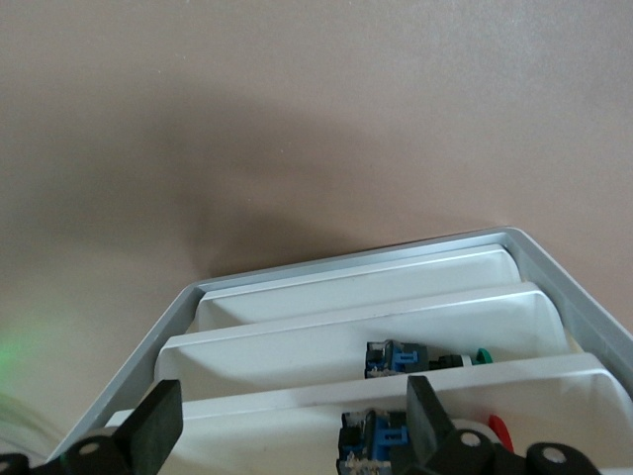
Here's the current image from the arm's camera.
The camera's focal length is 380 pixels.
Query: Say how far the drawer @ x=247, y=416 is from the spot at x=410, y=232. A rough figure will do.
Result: 186 millimeters.
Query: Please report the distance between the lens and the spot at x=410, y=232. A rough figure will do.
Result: 308 millimeters.
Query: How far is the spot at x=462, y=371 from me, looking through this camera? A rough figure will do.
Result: 176 millimeters.
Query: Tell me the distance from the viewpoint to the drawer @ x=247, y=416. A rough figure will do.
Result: 191 millimeters.
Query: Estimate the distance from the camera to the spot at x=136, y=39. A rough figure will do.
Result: 269 millimeters.
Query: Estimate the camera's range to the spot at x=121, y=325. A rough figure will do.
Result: 386 millimeters.
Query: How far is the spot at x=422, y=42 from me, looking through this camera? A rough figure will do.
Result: 250 millimeters.
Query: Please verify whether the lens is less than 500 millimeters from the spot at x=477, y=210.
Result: Yes.
